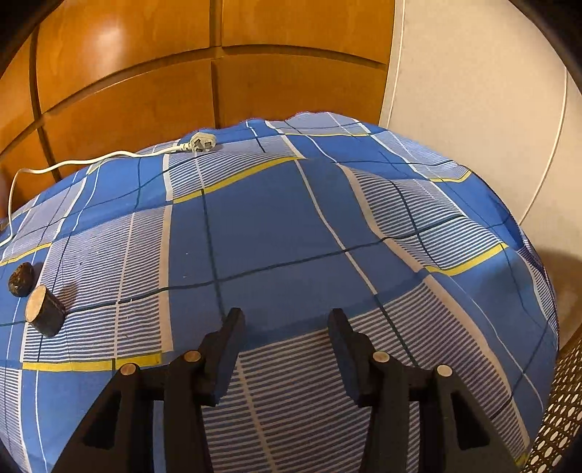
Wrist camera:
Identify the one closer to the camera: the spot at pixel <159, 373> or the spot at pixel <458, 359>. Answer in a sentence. Looking at the spot at pixel <159, 373> and the spot at pixel <458, 359>, the camera sits closer to the spot at pixel <159, 373>.
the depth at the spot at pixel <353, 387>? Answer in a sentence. The z-distance from the camera to the spot at pixel <353, 387> is 0.067 m.
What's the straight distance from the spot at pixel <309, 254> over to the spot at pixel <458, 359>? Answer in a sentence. The actual distance between the spot at pixel <309, 254> and the spot at pixel <458, 359> is close to 0.125 m.
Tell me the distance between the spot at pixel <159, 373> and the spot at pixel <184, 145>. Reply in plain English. Straight-line distance, the spot at pixel <159, 373> to the spot at pixel <184, 145>: 0.301 m.
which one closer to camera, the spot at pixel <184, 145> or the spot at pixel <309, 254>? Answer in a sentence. Between the spot at pixel <184, 145> and the spot at pixel <309, 254>, the one that comes first in depth is the spot at pixel <309, 254>.
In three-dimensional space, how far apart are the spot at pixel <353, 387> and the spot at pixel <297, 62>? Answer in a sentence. From the spot at pixel <353, 387> to the spot at pixel <297, 62> it is 0.488 m.
